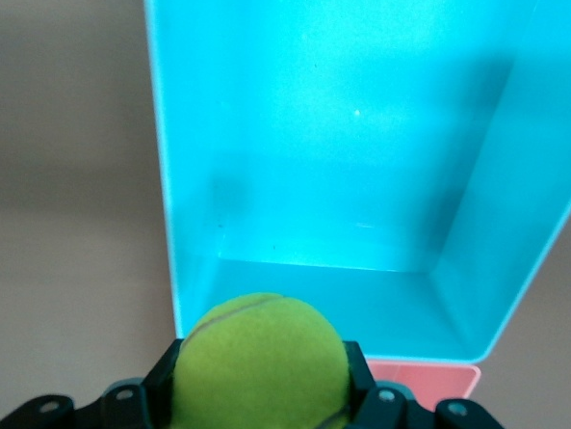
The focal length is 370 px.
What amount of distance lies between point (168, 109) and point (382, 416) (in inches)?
6.52

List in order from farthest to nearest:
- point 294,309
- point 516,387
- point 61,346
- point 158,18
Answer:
1. point 516,387
2. point 61,346
3. point 158,18
4. point 294,309

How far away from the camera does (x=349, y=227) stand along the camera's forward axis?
1.123 ft

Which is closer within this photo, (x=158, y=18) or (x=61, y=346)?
(x=158, y=18)

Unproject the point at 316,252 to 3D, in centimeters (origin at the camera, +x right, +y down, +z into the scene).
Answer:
(3.0, 3.6, 35.6)

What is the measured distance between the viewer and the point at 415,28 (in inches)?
10.14

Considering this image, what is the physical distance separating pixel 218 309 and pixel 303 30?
206 mm

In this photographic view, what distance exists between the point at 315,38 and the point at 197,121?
0.331 ft

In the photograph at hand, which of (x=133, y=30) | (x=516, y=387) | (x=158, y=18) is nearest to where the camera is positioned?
(x=158, y=18)

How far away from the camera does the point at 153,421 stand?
11.5 cm

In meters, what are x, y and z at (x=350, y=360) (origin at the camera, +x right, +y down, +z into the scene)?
(0.024, 0.053, 0.135)

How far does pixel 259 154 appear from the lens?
30.5cm

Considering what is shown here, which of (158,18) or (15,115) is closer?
(158,18)

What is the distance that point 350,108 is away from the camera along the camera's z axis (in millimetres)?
287

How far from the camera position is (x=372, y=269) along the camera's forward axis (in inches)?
14.44

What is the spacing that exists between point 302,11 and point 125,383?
0.790 ft

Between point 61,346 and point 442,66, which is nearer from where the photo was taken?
point 442,66

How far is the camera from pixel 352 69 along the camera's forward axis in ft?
0.892

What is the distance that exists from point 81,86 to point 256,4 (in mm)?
141

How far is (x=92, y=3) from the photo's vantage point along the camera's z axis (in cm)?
24.9

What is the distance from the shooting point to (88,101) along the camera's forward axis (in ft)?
0.925

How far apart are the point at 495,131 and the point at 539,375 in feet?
1.167

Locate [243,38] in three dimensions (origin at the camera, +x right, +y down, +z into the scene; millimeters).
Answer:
(-29, -122, 260)
